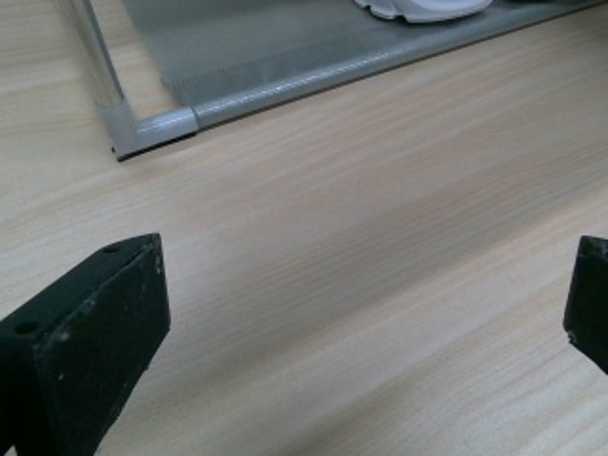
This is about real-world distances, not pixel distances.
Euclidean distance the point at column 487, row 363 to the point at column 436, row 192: 3.0 inches
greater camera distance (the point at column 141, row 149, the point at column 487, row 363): The point at column 141, row 149
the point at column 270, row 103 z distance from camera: 7.8 inches
